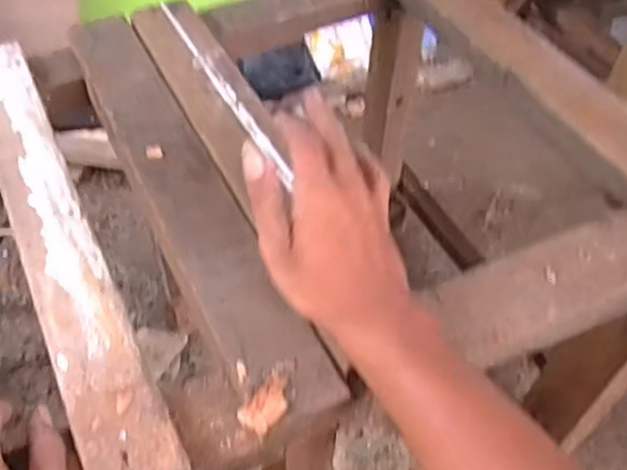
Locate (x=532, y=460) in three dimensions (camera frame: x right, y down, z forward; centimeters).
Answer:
(9.6, 10.0, 32.1)

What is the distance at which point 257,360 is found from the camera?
1.414ft

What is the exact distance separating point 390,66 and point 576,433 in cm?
45.2

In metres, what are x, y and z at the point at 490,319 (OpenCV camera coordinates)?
(0.114, 0.056, 0.477)

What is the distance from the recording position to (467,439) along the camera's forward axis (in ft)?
1.117

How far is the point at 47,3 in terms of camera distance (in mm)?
1121

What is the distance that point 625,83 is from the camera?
1.136 metres

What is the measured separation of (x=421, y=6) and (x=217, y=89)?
0.796 feet

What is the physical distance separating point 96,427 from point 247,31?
1.449 feet

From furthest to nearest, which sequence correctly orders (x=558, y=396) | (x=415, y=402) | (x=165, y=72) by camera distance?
(x=558, y=396), (x=165, y=72), (x=415, y=402)

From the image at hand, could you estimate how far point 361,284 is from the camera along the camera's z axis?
1.352 ft

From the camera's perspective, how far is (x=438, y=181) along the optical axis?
3.747ft

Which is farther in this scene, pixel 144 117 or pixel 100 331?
pixel 144 117

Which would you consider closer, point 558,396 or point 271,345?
point 271,345

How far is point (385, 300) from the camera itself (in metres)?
0.420

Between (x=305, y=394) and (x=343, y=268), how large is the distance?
81 millimetres

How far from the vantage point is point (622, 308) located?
1.710ft

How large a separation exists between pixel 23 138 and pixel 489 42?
1.358 feet

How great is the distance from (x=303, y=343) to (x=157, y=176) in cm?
18.9

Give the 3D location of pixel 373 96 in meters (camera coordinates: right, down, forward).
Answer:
(0.071, -0.170, 0.897)

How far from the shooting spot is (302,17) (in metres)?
0.724

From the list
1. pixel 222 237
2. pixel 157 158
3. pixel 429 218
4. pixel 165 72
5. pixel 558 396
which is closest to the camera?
pixel 222 237
